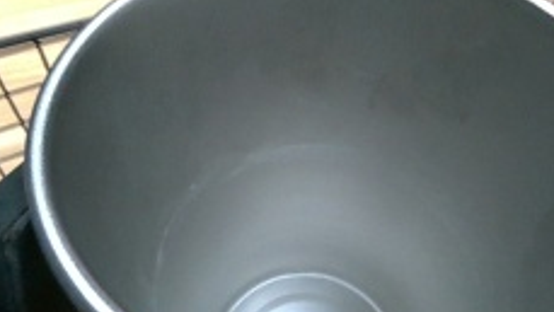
how far away is the spot at pixel (x=6, y=110) from the camera in this shot Answer: 227 millimetres.
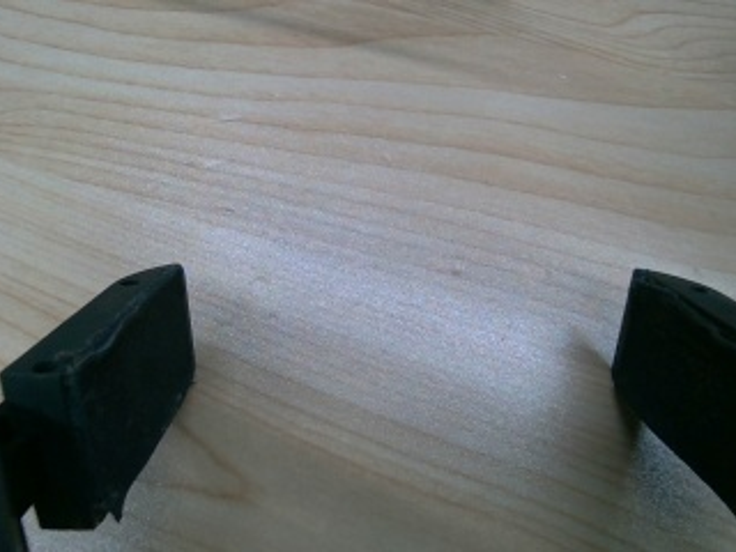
how far away is the spot at pixel (x=447, y=396) from the camera in this shot Answer: 98 millimetres.
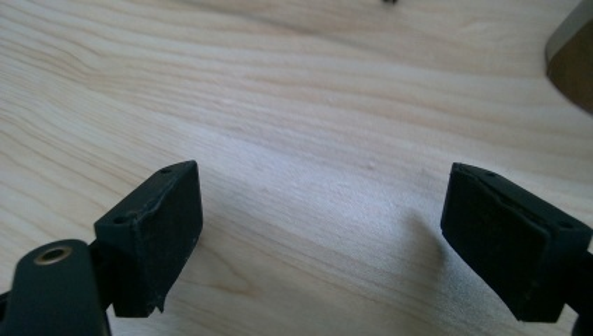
how far away is the spot at pixel (x=400, y=150) from the camera in this shot Answer: 120 millimetres.
